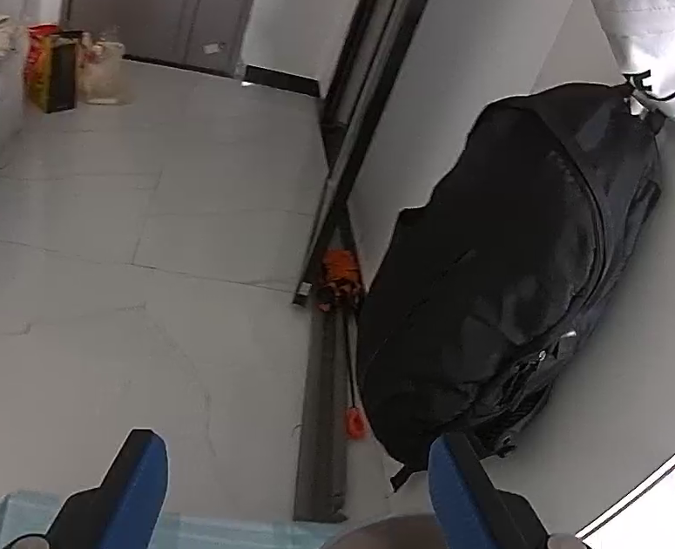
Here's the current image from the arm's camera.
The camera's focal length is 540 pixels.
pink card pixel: can't see any pink card
black backpack position in the image: (505, 285)
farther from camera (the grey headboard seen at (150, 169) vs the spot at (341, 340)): no grey headboard in view
the spot at (658, 542) z-depth: 46.0 centimeters
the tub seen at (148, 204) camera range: tub not found
